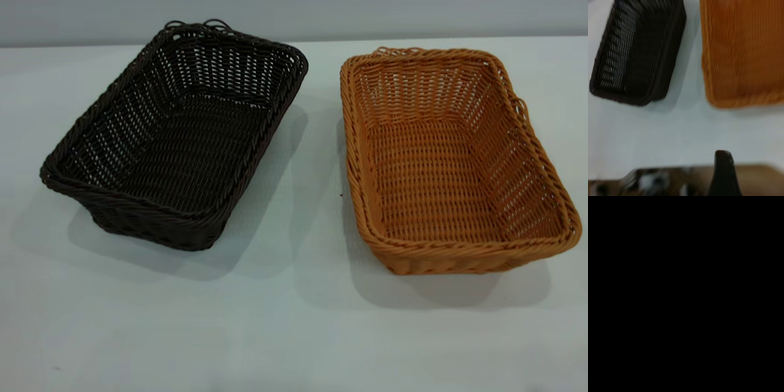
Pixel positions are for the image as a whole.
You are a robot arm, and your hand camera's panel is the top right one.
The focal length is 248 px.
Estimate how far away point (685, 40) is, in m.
0.606
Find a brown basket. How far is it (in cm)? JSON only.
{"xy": [757, 49], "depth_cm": 50.3}
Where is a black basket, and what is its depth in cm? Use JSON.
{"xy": [639, 53], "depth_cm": 66.9}
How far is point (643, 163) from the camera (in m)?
0.593
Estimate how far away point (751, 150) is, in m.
0.474
